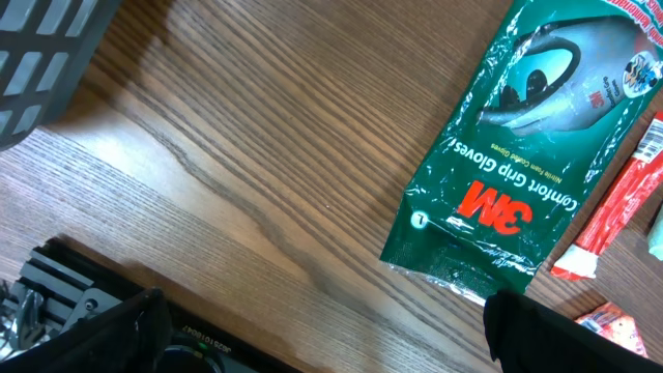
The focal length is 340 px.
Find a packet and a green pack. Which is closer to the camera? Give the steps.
Packet: at (638, 180), depth ≈ 26.9 cm
Green pack: at (565, 84), depth ≈ 23.6 cm
Compare the depths: 23.6 < 26.9
Closer: green pack
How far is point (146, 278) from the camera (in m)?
0.290
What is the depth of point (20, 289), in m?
0.264
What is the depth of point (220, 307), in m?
0.300
